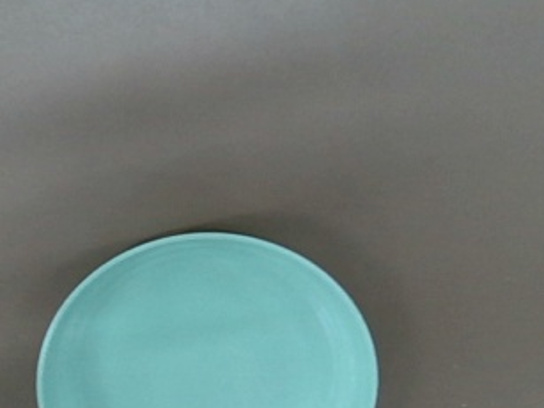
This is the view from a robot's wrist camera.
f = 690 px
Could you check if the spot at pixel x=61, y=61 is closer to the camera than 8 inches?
Nope
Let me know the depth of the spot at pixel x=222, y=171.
~383 millimeters
